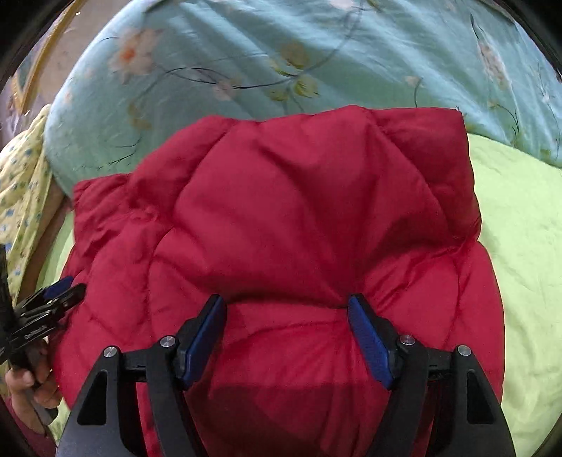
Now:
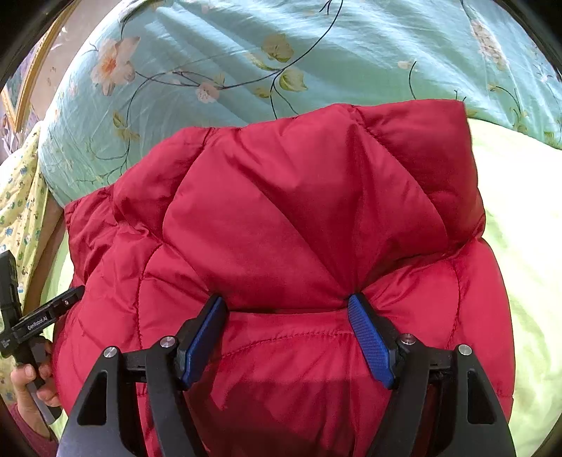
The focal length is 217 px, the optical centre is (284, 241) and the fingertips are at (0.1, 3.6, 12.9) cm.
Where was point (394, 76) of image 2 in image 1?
[401, 90]
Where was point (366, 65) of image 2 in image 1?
[376, 79]
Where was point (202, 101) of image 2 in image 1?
[219, 99]
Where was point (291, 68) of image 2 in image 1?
[306, 75]
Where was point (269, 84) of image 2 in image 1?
[284, 88]
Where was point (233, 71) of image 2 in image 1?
[250, 73]
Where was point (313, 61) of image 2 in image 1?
[327, 70]
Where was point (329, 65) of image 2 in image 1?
[342, 76]
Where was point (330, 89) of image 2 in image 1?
[341, 98]
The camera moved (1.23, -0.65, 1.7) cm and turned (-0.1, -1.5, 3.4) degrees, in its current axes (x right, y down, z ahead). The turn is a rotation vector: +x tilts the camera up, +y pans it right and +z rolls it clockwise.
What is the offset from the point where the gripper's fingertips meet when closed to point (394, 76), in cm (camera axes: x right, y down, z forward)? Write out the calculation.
In image 1: (401, 90)
Lens distortion: too large to triangulate
Depth ≈ 17.2 cm
Right of the camera ≈ 12.7 cm
Down from the camera ≈ -19.1 cm
From the fingertips = (right, down, depth) - fingertips = (12.7, -19.1, 17.2) - (0.1, 3.6, 12.9) = (12.6, -22.7, 4.3) cm
Between the fingers? no
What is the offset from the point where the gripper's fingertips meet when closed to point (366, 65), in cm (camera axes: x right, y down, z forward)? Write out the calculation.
In image 1: (376, 79)
Lens distortion: too large to triangulate
Depth ≈ 17.1 cm
Right of the camera ≈ 9.1 cm
Down from the camera ≈ -19.7 cm
From the fingertips = (right, down, depth) - fingertips = (9.1, -19.7, 17.1) - (0.1, 3.6, 12.9) = (9.0, -23.3, 4.2) cm
Between the fingers? no
